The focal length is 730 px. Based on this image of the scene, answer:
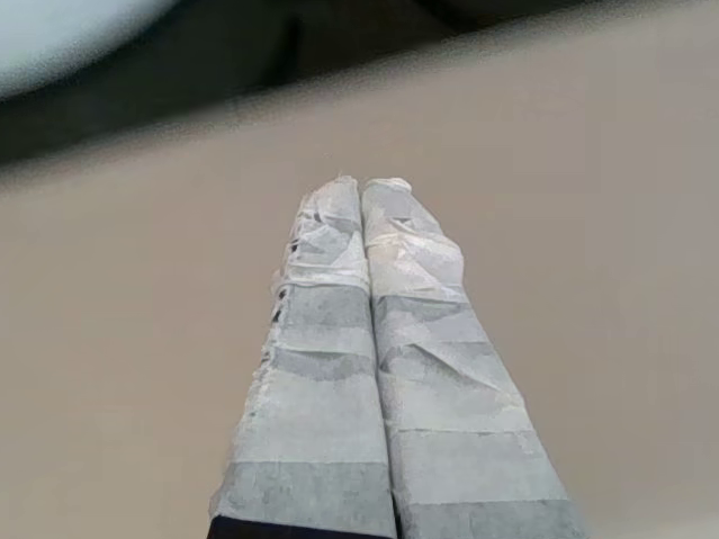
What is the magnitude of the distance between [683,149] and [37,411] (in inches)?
11.96

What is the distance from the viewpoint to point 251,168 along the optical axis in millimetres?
363

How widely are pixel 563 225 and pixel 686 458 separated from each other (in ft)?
0.340

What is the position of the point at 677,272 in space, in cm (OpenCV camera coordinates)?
(12.4, 0.1, 30.0)

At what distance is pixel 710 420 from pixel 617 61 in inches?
7.07

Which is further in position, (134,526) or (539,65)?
(539,65)

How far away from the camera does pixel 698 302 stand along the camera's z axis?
0.961 ft

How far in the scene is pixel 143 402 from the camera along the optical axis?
305mm

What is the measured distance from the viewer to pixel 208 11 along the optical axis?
431 mm

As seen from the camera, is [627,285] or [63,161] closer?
[627,285]

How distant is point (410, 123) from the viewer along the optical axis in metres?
0.363

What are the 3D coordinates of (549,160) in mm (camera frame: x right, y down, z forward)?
(85, -49, 338)

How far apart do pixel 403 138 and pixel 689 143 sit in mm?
126

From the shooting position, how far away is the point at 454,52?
38.2cm

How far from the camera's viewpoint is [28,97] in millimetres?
419

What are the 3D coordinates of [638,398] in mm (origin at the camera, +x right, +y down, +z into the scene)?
(100, 47, 277)

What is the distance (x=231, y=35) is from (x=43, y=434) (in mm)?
242

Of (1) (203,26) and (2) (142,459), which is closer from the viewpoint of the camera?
(2) (142,459)

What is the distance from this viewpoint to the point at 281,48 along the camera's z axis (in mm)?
405

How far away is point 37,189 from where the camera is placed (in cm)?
38.1

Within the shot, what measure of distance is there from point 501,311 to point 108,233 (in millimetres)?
193
